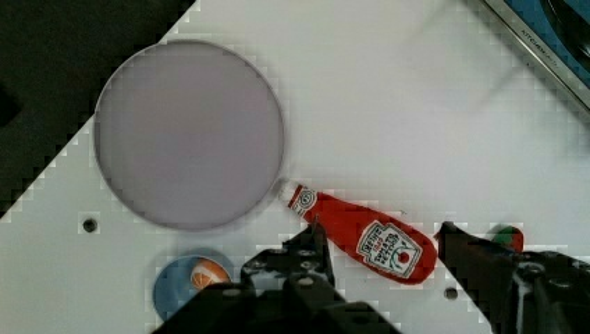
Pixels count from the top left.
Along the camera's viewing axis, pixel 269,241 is 58 centimeters out.
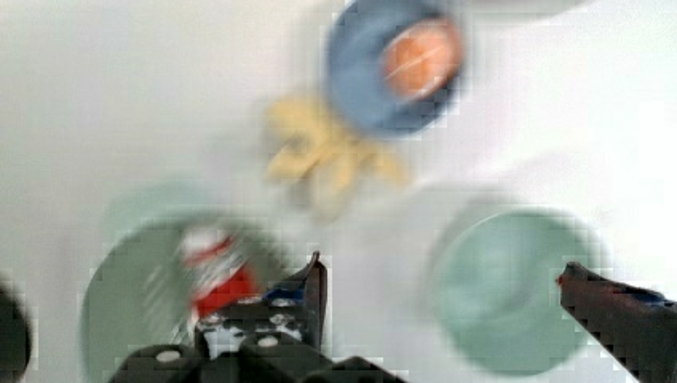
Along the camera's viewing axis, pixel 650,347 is 12 centimeters out.
